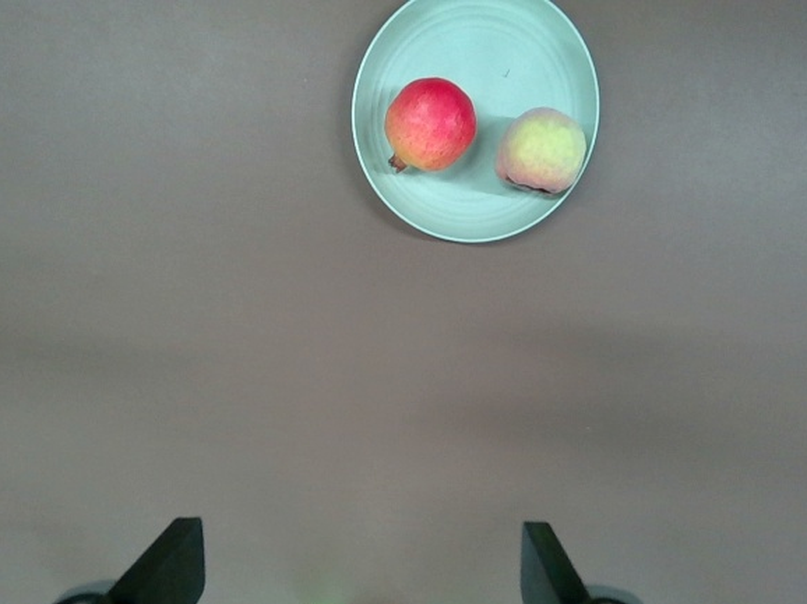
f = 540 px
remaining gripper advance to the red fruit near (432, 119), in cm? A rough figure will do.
approx. 31 centimetres
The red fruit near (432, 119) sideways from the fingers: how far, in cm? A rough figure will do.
right: 4 centimetres
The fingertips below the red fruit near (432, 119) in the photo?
yes
